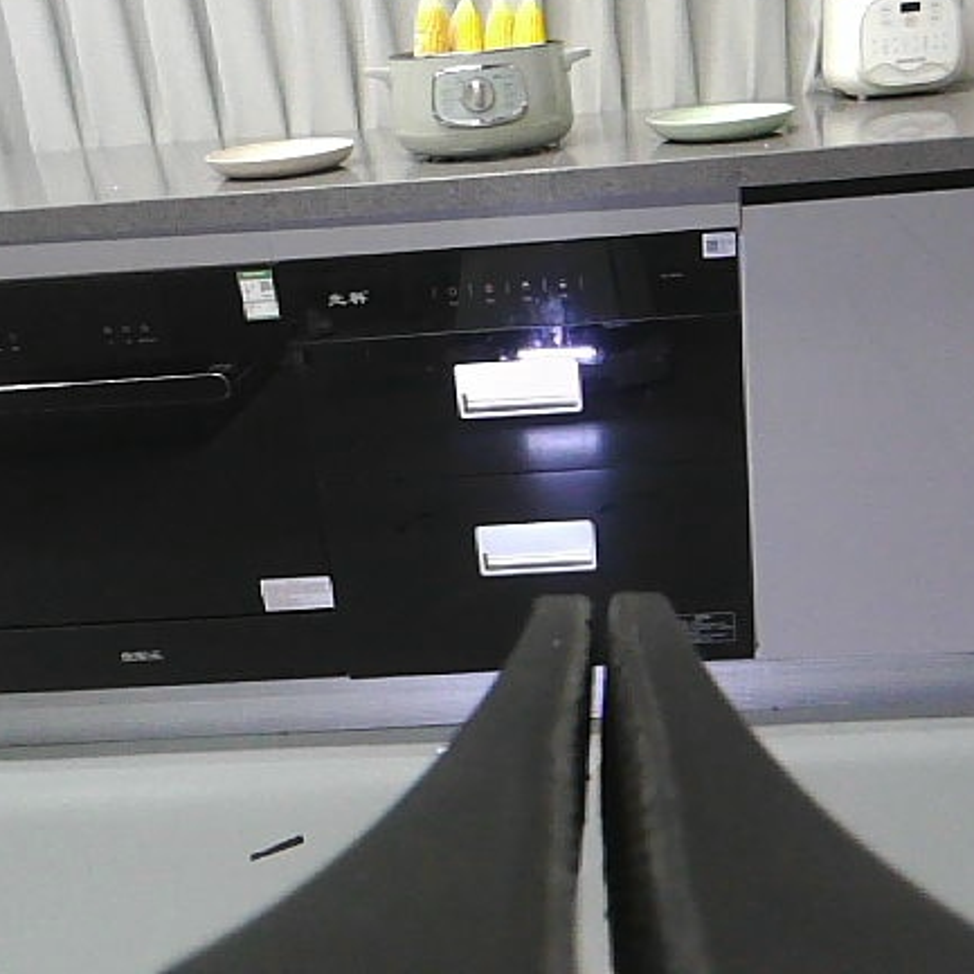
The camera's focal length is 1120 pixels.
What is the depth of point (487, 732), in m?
0.089
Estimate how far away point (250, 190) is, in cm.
140.3
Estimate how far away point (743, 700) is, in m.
1.626
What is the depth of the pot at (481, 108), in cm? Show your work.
True span ≈ 12.4 cm
Endpoints: (477, 52), (485, 153)
Span in the image = √((485 - 477)² + (153 - 52)²) = 101 px
Distance = focal length · true span / span in the image = 1120 · 12.4 / 101 = 137.5 cm
